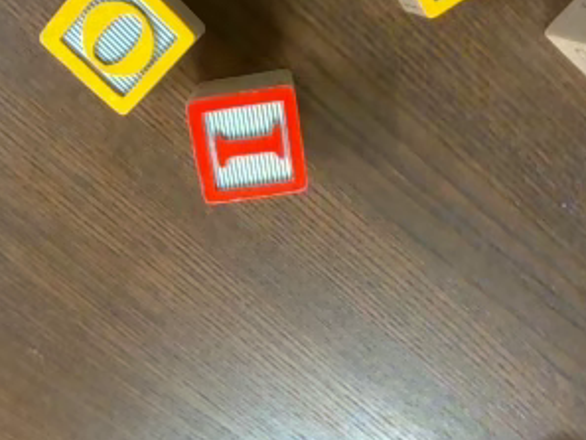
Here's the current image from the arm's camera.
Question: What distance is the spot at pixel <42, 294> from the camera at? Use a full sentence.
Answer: The spot at pixel <42, 294> is at a depth of 22.3 centimetres.

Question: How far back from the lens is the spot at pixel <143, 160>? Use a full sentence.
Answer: The distance from the camera to the spot at pixel <143, 160> is 20.7 centimetres.

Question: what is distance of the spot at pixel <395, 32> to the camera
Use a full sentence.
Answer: The picture puts the spot at pixel <395, 32> at a depth of 19.5 centimetres.

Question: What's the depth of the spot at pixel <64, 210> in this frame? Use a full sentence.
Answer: From the lens, the spot at pixel <64, 210> is about 21.2 centimetres away.

